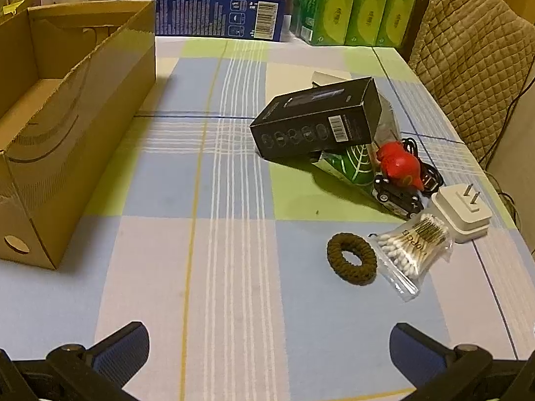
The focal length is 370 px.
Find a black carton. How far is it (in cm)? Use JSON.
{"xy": [319, 123], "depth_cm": 34.7}
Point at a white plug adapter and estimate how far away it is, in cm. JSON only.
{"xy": [465, 216], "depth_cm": 35.0}
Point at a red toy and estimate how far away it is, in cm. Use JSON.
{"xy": [398, 166], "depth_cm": 37.1}
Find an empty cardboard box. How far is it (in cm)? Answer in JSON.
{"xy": [33, 132], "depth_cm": 20.7}
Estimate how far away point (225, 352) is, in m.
0.259
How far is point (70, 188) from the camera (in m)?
0.284
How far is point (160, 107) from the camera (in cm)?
44.8
